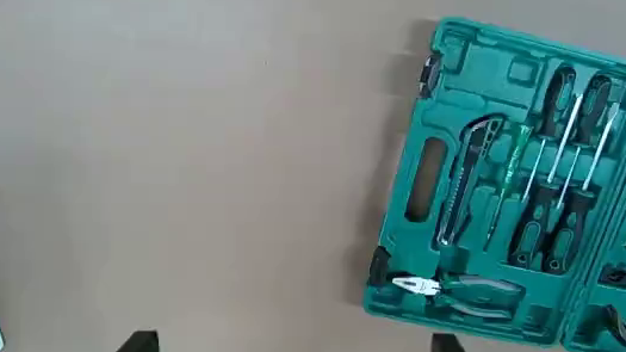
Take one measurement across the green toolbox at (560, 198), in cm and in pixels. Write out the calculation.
Actual size ≈ 35.7 cm
Edges: (531, 343), (590, 51)
Apparent size = √((590 - 531)² + (343 - 51)²) = 298 px
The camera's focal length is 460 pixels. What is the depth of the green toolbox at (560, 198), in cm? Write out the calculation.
Distance from the camera = focal length × actual size / apparent size = 460 × 35.7 / 298 = 55.1 cm
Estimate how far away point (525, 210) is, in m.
0.544
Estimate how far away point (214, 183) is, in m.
0.561
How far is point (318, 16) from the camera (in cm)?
51.3
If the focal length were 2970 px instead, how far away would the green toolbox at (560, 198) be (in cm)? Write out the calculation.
Distance from the camera = focal length × actual size / apparent size = 2970 × 35.7 / 298 = 355.8 cm
